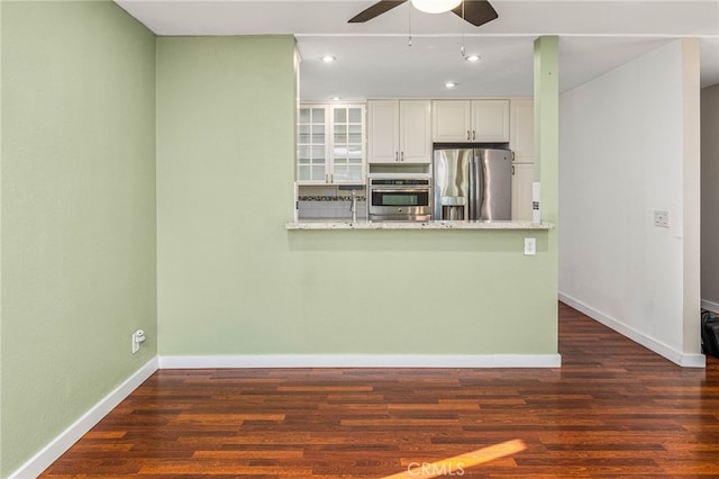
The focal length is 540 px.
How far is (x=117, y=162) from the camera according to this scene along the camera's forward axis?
304 centimetres

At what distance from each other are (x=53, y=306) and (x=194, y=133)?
1.61 m

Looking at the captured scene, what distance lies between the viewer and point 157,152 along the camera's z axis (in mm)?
3631

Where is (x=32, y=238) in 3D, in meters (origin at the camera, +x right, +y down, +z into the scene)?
(-1.35, 0.00, 2.24)

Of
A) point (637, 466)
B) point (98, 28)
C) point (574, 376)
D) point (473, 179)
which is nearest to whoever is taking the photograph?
point (637, 466)

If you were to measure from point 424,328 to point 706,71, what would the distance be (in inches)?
133

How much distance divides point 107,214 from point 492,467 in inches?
90.1

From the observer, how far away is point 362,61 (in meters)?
4.24

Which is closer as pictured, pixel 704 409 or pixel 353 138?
pixel 704 409

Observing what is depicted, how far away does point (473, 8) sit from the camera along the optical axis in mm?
2596

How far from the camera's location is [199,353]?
372 centimetres

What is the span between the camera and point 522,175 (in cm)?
590

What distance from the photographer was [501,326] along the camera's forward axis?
374cm

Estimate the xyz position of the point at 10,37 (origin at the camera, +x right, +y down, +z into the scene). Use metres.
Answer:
(-1.35, -0.78, 2.11)

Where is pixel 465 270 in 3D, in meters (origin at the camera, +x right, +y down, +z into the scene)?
(0.72, 0.21, 3.71)

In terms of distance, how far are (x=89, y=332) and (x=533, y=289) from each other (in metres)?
2.73

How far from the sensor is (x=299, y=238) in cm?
369

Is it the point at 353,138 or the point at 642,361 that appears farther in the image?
the point at 353,138

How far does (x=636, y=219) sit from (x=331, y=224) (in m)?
2.47

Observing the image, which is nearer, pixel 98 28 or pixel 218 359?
pixel 98 28

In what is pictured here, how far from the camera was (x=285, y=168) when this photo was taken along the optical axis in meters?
3.65

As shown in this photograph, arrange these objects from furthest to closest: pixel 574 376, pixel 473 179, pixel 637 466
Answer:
pixel 473 179
pixel 574 376
pixel 637 466

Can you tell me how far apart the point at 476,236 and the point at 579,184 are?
7.39ft
